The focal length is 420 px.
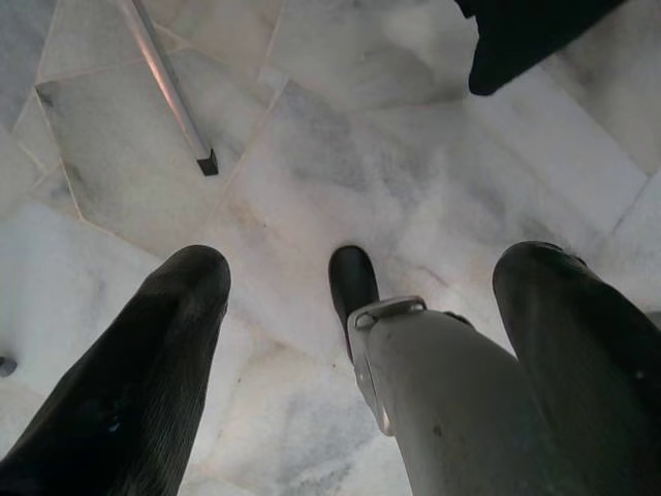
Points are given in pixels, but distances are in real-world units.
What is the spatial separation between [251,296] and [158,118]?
11.48 inches

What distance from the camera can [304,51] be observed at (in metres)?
0.60

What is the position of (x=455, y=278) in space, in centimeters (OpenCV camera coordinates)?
(18.5, 4.2, 63.5)

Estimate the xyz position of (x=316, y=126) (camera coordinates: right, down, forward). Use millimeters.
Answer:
(-25, -181, 609)

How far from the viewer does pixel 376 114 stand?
610 millimetres

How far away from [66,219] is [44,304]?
0.434 feet

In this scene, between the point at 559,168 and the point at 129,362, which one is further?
the point at 559,168

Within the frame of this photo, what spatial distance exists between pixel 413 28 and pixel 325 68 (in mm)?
140

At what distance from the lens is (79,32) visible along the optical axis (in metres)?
0.59

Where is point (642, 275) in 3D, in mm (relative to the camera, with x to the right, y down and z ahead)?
(480, 38, 647)

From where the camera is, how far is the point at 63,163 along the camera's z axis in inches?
23.69

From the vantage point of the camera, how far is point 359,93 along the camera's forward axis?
607 mm

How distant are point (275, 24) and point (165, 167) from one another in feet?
0.85

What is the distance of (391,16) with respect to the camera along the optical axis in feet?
1.97

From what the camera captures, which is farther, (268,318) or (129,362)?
(268,318)

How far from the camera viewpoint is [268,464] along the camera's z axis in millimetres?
650

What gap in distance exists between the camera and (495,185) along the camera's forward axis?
0.62 metres

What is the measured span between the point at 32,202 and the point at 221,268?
2.168 ft

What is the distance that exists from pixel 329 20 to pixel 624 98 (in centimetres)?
45.2

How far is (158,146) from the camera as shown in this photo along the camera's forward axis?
1.978ft

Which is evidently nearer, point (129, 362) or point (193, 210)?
point (129, 362)
